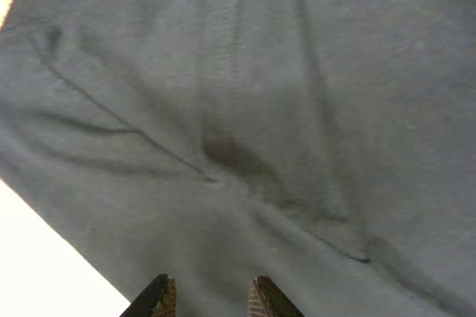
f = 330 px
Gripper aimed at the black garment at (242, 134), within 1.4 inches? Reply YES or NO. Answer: YES.
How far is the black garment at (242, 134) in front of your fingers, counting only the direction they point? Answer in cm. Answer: Roughly 10.0 centimeters.
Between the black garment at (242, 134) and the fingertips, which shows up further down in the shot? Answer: The fingertips.
